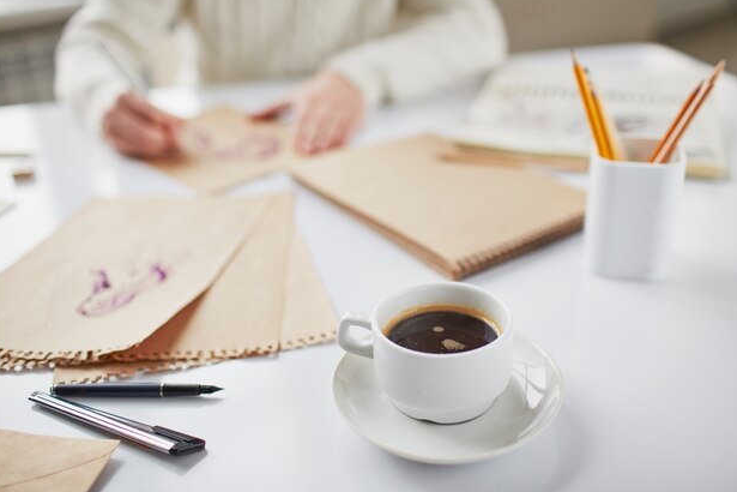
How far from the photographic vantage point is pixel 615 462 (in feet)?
1.53

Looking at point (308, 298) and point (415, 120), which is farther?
point (415, 120)

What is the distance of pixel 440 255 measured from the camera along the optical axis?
70 centimetres

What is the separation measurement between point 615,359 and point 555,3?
76.5 inches

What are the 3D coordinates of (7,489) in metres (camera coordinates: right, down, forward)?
(-0.23, 0.15, 0.45)

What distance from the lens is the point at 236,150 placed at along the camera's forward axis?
103 cm

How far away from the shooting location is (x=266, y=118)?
1.14 metres

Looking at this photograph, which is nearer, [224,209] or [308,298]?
[308,298]

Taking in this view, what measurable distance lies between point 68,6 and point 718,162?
1798 millimetres

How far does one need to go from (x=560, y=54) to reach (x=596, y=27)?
103 centimetres

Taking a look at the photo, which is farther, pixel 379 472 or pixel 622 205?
pixel 622 205

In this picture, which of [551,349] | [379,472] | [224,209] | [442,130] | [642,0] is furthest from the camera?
[642,0]

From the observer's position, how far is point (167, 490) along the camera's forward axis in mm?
457

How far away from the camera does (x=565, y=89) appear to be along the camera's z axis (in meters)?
1.11

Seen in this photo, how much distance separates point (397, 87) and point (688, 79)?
0.46m

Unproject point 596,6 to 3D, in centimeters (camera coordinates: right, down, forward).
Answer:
(72, -76, 225)

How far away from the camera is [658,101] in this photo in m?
1.02

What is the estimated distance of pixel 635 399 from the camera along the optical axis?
1.72 feet

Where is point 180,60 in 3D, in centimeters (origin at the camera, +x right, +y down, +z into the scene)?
(-58, -57, 218)

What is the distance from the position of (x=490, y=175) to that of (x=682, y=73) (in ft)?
1.58

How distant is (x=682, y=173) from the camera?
641 mm

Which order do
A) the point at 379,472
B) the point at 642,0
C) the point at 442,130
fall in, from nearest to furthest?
the point at 379,472
the point at 442,130
the point at 642,0

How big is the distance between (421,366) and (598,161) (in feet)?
1.02
